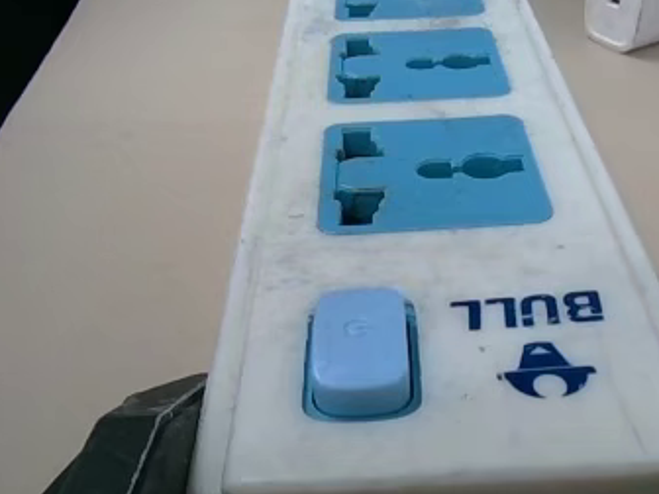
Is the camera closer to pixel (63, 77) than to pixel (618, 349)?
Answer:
no
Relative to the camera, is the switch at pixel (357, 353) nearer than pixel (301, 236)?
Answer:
yes
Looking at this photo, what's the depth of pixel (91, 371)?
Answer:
I'd estimate 5.0 inches.
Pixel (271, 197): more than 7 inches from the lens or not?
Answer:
no
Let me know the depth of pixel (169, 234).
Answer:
The depth is 6.3 inches.
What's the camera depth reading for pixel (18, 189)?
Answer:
6.9 inches, roughly.
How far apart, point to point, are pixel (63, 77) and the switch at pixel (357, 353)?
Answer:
Roughly 6.7 inches.
